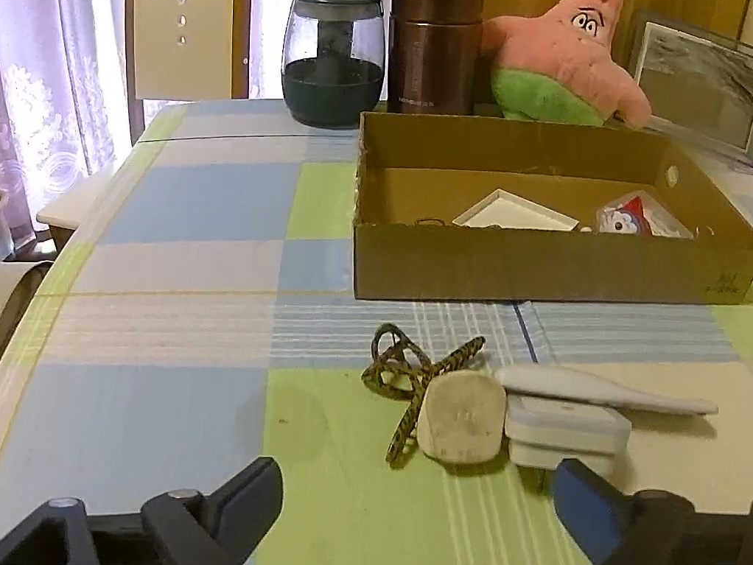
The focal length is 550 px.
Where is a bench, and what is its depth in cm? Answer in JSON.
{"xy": [155, 323], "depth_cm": 36.1}
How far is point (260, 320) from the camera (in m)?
0.373
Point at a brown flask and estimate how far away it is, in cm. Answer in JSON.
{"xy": [435, 41], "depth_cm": 56.8}
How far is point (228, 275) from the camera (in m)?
0.406
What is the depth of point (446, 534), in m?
0.269
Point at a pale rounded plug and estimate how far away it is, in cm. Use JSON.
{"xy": [460, 420], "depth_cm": 28.8}
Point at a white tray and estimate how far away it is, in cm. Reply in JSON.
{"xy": [512, 211], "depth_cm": 50.2}
